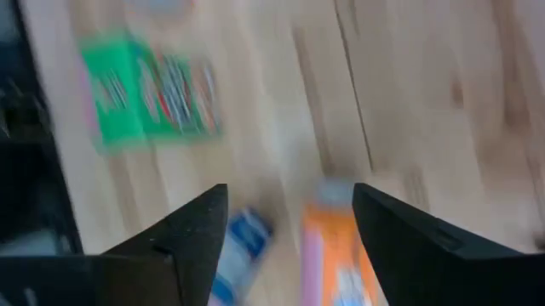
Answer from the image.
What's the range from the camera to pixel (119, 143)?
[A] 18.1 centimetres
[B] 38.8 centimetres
A
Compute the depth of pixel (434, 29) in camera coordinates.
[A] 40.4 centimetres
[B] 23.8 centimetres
B
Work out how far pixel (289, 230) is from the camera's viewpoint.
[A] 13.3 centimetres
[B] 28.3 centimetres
B
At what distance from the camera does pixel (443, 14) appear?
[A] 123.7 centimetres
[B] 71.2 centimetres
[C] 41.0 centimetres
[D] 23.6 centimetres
D
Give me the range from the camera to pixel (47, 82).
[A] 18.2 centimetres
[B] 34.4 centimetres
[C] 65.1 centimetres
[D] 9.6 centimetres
B
